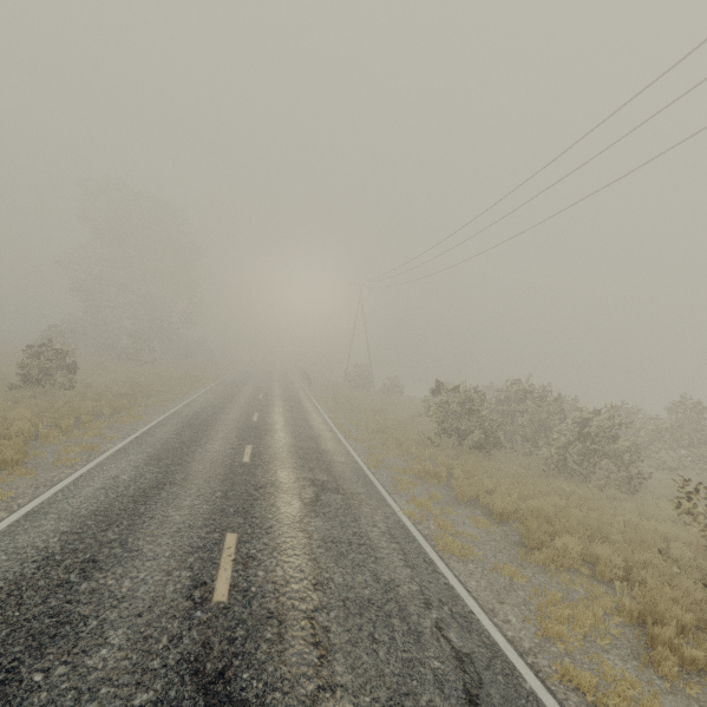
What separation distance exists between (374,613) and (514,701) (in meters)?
1.75

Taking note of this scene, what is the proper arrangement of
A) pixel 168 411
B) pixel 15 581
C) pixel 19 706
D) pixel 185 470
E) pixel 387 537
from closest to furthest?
pixel 19 706
pixel 15 581
pixel 387 537
pixel 185 470
pixel 168 411

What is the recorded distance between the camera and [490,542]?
8138 millimetres

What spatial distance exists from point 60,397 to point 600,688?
62.3 feet

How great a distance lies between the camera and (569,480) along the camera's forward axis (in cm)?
1333

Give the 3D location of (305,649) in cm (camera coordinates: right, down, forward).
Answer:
(-54, 333, 415)

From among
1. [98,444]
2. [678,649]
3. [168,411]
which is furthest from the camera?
[168,411]

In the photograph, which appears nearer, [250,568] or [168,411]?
[250,568]

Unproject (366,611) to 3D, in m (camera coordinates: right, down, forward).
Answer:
(0.17, 3.46, 4.96)

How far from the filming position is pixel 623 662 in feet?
16.6

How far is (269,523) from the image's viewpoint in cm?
700

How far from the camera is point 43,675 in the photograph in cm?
341

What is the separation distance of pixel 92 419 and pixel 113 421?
37.3 inches

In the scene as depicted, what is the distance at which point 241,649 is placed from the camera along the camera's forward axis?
4.01 m

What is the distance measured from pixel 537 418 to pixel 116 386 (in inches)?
837

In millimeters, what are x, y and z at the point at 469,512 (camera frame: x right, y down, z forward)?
(2961, 4122, 9678)

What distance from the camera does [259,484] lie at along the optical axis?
887 cm

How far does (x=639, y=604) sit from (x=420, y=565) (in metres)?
3.42

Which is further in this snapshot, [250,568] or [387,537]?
[387,537]

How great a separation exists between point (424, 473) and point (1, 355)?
101 feet

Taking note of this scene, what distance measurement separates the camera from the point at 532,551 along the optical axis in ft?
25.0

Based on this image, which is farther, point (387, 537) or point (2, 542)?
point (387, 537)
